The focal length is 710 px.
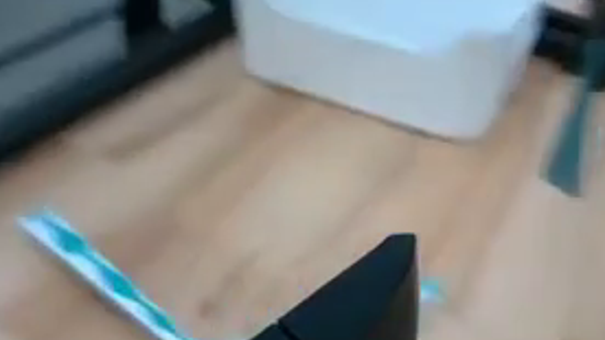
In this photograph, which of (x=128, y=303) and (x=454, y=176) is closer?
(x=128, y=303)

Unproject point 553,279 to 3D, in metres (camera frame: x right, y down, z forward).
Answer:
(0.128, 0.057, 0.348)

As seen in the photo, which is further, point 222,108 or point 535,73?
point 535,73

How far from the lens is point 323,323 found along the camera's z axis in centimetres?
7.7

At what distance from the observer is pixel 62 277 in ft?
1.126

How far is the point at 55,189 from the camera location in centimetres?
39.6

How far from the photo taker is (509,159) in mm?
439

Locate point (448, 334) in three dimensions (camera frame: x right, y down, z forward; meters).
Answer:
(0.066, 0.074, 0.317)

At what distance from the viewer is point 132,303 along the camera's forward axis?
1.052 ft

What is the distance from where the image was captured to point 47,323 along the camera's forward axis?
1.055 ft

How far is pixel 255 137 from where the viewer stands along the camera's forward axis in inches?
17.57

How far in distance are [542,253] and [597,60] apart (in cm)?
19.7

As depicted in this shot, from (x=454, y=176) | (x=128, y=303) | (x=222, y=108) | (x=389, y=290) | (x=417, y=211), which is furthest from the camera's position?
(x=222, y=108)

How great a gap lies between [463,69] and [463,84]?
0.45 inches

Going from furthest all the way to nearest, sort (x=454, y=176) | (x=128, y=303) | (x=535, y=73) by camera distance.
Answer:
(x=535, y=73)
(x=454, y=176)
(x=128, y=303)

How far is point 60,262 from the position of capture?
0.351 meters

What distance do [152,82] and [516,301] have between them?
0.280 metres

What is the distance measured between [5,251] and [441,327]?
200mm

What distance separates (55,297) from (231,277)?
0.072 metres

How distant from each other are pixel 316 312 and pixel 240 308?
256 millimetres

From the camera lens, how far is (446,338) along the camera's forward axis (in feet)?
1.036

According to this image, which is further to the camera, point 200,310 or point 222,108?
point 222,108

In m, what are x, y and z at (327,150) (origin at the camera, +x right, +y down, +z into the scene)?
(0.017, -0.012, 0.438)
